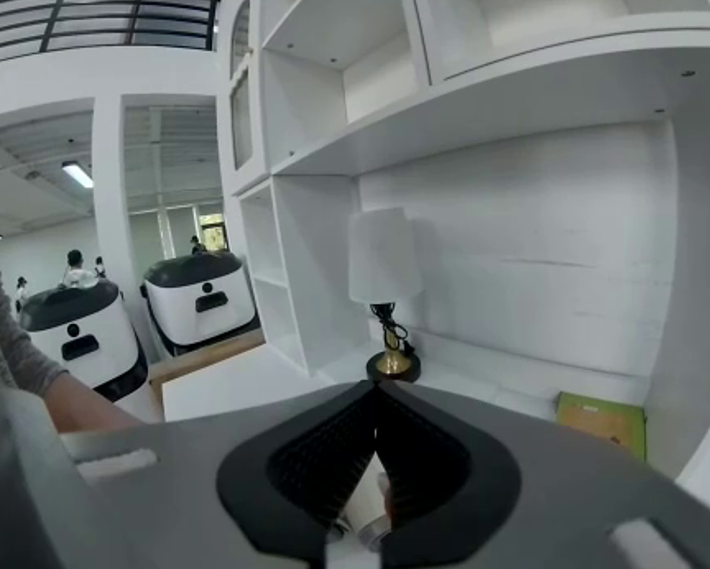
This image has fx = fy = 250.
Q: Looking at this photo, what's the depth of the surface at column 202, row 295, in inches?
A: Around 45.5 in.
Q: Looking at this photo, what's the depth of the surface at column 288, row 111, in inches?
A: Around 19.7 in.
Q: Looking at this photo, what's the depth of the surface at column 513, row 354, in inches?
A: Around 17.5 in.
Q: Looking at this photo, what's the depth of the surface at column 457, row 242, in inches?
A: Around 19.2 in.
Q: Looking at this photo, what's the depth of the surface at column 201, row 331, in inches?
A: Around 46.1 in.
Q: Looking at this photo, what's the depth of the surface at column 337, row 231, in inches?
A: Around 25.0 in.
